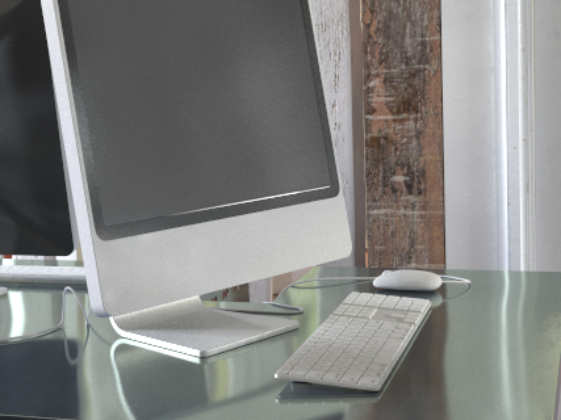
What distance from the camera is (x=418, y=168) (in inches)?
105

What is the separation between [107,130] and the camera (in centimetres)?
138

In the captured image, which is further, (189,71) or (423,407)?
(189,71)

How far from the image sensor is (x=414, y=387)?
4.28 ft

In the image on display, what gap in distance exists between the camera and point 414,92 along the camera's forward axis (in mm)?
2655

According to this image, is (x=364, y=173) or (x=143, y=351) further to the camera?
(x=364, y=173)

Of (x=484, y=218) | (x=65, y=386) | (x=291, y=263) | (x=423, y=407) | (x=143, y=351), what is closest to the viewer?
(x=423, y=407)

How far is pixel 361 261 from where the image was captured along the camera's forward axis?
2.80 meters

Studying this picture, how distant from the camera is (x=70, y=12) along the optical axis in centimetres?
135

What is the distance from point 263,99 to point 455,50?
3.67 feet

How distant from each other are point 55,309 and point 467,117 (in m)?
1.22

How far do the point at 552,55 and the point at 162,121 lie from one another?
1404 mm

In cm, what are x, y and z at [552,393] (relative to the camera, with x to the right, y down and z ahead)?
(29, 20, 128)

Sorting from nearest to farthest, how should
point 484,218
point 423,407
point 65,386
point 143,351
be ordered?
point 423,407 < point 65,386 < point 143,351 < point 484,218

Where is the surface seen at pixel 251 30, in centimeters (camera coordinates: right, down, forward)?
(-4, -25, 159)

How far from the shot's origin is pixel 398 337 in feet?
4.87

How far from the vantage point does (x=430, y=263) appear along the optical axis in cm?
270

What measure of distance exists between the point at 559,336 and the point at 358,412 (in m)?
0.40

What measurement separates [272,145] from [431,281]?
36cm

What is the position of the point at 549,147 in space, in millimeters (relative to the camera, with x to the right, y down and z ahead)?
(600, -141, 2640)

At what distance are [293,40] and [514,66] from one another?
1.03 metres

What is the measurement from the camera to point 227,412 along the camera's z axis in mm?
1230

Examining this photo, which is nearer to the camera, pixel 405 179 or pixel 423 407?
pixel 423 407
